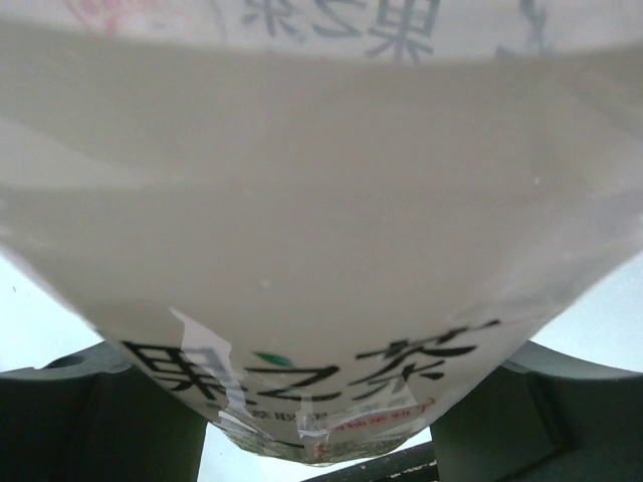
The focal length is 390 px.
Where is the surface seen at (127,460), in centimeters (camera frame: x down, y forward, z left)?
(2.2, 4.0, 2.0)

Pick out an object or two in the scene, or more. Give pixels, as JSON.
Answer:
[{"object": "bottle", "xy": [322, 221]}]

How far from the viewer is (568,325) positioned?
27.8cm

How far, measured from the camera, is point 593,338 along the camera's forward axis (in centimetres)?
27.4

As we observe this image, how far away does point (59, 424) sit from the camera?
0.031m

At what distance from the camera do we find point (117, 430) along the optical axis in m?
0.038

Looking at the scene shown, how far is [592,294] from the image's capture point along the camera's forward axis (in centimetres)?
27.1

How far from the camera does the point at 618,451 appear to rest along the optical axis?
0.097ft

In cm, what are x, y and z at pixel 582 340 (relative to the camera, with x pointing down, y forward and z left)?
(6.9, 27.7, -18.3)

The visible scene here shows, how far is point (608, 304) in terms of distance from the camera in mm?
268

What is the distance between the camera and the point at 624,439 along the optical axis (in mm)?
30
